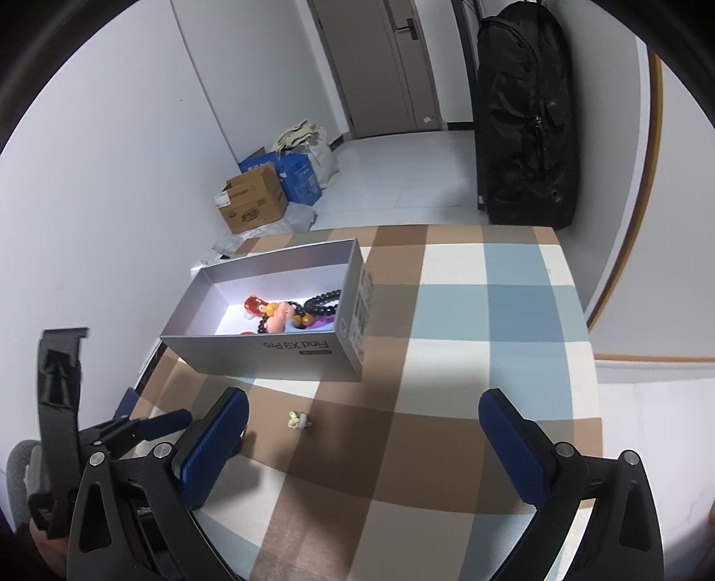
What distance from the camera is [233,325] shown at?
279mm

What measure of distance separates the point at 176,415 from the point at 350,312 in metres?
0.180

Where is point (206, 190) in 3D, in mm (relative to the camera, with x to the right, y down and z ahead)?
(-709, -537, 1002)

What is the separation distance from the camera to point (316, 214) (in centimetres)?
130.7

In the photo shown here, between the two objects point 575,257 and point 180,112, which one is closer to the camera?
point 575,257

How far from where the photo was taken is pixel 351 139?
86.56 inches

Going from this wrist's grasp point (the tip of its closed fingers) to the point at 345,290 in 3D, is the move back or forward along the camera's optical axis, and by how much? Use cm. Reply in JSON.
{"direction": "forward", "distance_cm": 5.3}

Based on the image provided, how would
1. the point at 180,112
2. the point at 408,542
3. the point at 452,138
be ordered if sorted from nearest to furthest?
1. the point at 408,542
2. the point at 180,112
3. the point at 452,138

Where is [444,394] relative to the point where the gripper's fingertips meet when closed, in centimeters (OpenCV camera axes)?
(5.4, 2.1, 4.9)

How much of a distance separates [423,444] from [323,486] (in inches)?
2.81

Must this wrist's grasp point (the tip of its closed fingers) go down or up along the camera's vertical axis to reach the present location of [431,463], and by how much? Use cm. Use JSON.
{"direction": "down", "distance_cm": 5.8}

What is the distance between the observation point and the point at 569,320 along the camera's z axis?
0.595 feet

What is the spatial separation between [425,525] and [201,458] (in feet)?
0.430

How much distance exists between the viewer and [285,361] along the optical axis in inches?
7.57

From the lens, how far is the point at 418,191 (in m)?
1.236

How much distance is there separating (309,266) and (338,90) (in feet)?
8.019

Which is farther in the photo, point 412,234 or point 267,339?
point 412,234

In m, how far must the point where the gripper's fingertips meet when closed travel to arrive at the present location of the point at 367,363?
0.082

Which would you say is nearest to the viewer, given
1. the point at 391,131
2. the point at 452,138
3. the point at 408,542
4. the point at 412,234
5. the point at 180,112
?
the point at 408,542

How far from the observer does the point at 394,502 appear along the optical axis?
137 millimetres

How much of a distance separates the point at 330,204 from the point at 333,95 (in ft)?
4.659

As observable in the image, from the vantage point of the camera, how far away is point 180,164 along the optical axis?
2.758ft

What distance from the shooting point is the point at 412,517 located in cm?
12.8

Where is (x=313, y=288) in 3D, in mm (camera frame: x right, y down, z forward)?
(-50, -21, 267)

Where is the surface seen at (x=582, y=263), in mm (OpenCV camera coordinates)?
(362, -78, 348)

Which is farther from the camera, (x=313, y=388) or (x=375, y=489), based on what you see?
(x=313, y=388)

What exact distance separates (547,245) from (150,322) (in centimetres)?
118.6
